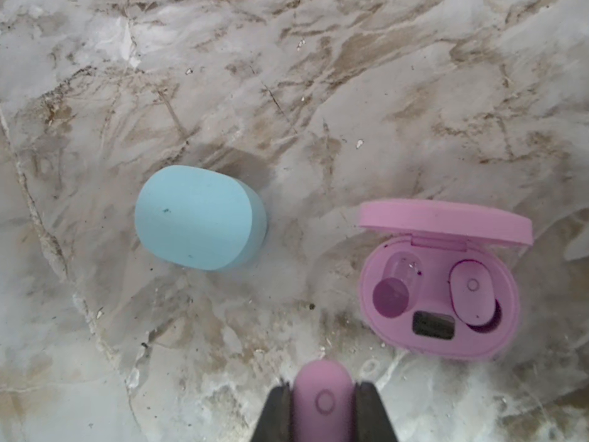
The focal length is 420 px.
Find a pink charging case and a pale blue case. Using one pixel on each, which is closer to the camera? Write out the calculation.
Pink charging case: at (439, 294), depth ≈ 16.2 cm
Pale blue case: at (200, 215), depth ≈ 18.4 cm
Compare the depths: 16.2 < 18.4
Closer to the camera: pink charging case
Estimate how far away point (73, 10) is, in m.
0.262
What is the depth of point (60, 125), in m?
0.247
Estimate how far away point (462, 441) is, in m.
0.166
